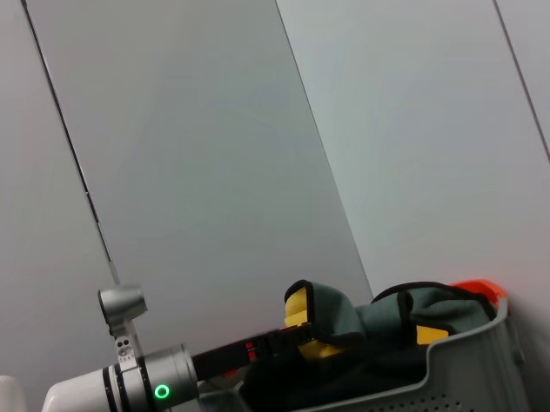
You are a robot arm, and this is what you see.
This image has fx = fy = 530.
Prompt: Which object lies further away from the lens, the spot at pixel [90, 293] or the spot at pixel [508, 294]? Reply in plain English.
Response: Of the spot at pixel [90, 293] and the spot at pixel [508, 294], the more distant from the viewpoint is the spot at pixel [90, 293].

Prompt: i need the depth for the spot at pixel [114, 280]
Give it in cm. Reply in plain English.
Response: The camera is separated from the spot at pixel [114, 280] by 78.3 cm.

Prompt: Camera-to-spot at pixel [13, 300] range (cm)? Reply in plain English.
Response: Seen from the camera, the spot at pixel [13, 300] lies at a depth of 74.3 cm.

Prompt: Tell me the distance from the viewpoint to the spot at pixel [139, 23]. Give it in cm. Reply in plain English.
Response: The spot at pixel [139, 23] appears at a camera distance of 84.5 cm.

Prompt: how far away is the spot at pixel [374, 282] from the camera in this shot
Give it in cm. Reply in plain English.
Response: The spot at pixel [374, 282] has a depth from the camera of 88.9 cm.

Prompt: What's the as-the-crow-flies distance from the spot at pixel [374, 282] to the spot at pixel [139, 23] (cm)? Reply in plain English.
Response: The distance separating the spot at pixel [374, 282] and the spot at pixel [139, 23] is roughly 56.9 cm.

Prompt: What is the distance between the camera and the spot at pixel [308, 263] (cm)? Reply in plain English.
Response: From where the picture was taken, the spot at pixel [308, 263] is about 87.4 cm away.

